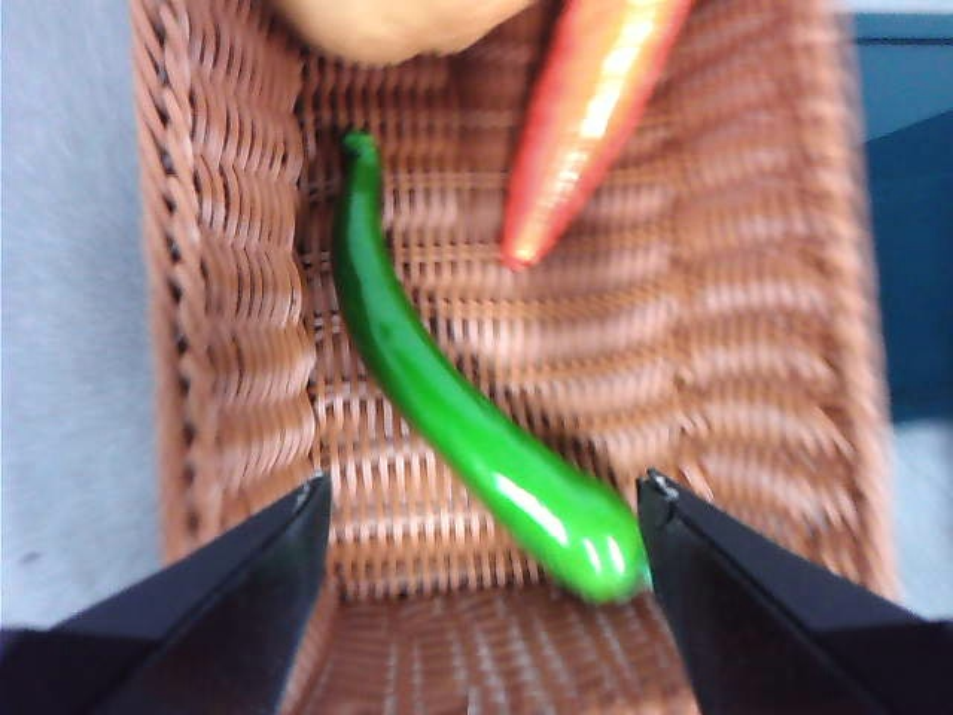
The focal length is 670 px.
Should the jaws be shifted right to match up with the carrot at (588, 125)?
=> yes
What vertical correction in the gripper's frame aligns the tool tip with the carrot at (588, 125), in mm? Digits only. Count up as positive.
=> 66
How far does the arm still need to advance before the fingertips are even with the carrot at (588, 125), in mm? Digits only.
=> 105
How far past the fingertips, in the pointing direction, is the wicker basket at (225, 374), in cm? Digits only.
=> 3.8
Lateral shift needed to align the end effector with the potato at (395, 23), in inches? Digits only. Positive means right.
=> -1.0
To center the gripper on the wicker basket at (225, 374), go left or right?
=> left
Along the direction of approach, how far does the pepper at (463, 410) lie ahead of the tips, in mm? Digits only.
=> 64
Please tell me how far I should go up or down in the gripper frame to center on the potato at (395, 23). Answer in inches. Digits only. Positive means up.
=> 3.6
